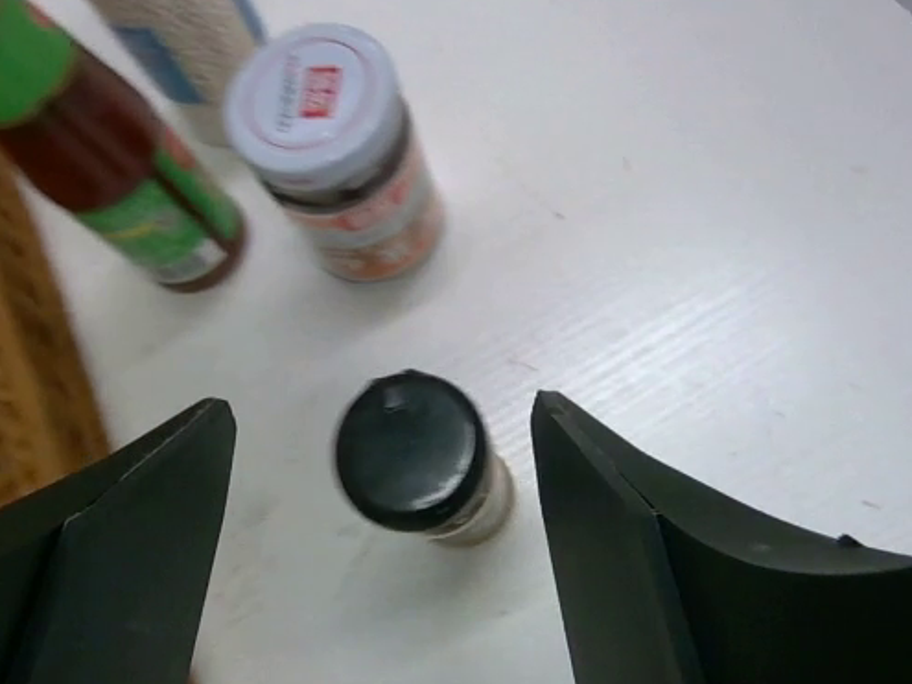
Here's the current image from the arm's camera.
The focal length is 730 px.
Give the distance from the end effector fingertips to the bottle at pixel 63,117.
[1] 15.7 cm
[2] 9.7 cm
-> 1
